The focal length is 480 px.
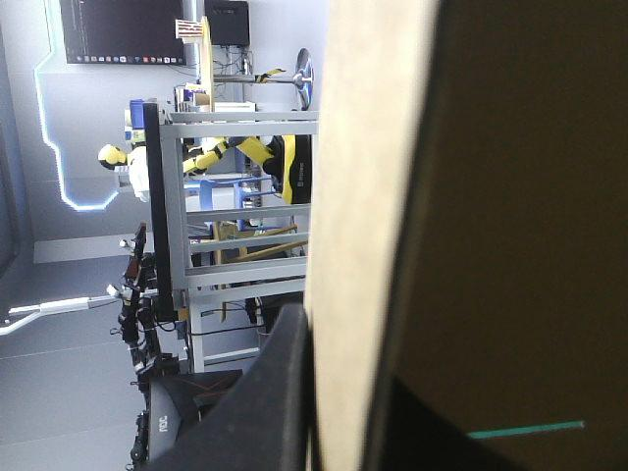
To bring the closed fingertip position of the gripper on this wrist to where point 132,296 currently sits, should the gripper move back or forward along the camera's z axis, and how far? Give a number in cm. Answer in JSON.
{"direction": "forward", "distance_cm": 188.6}

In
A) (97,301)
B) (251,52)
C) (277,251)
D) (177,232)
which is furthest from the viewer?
(251,52)

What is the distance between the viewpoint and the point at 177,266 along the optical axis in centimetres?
180.5

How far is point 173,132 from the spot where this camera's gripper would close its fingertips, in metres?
1.68

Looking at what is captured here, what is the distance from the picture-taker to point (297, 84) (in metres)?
3.74

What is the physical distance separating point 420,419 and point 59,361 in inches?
161.14

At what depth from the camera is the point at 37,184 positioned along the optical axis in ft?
19.42

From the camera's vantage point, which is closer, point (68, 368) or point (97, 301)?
point (97, 301)

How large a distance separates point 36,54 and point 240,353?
14.634ft

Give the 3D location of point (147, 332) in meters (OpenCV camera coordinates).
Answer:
(-0.693, 0.517, 2.081)

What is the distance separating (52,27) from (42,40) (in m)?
0.18

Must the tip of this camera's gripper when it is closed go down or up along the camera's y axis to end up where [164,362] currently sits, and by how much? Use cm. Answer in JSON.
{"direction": "down", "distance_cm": 66.5}

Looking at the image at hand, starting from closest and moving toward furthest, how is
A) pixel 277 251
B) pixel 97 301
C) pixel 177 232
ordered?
pixel 177 232 < pixel 97 301 < pixel 277 251

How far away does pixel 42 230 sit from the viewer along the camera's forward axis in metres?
6.08

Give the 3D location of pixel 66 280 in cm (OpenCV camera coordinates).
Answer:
(-271.9, 77.0, 545.9)

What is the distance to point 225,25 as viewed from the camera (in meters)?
5.68

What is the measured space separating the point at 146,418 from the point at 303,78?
2564 mm

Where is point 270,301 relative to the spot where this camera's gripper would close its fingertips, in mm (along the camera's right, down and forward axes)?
(-252, 537, 2920)

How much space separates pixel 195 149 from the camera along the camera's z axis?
11.665 feet

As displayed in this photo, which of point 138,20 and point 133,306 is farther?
point 138,20

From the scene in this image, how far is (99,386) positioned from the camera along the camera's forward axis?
3.35 metres

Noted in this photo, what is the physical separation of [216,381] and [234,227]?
88.24 inches

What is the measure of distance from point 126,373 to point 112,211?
10.616ft

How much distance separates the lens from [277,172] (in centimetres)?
376.6

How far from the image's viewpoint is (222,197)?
531.5 centimetres

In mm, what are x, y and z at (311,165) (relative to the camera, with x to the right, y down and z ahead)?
(10, -337, 3548)

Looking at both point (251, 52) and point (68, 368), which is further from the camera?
point (251, 52)
